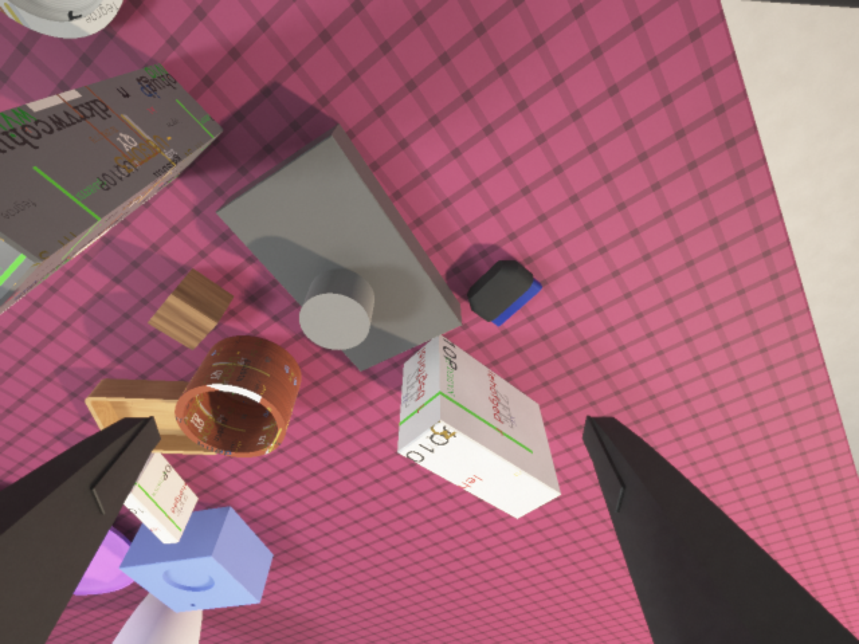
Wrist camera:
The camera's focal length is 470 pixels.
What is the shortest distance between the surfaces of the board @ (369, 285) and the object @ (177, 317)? ~37 mm
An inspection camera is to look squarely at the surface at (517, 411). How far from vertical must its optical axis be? ~90 degrees
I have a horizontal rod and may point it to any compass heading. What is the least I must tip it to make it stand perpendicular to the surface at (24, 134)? ~0 degrees
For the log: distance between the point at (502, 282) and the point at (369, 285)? ~62 mm
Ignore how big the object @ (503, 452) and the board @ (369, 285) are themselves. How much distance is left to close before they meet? ~10 mm
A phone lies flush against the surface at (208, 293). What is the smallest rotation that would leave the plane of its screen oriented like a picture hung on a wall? ~0 degrees
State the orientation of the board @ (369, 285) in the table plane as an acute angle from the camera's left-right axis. ~59 degrees
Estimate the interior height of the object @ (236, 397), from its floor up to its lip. ~34 mm
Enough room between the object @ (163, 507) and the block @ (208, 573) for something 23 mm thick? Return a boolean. false
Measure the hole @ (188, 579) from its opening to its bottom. ~3 mm
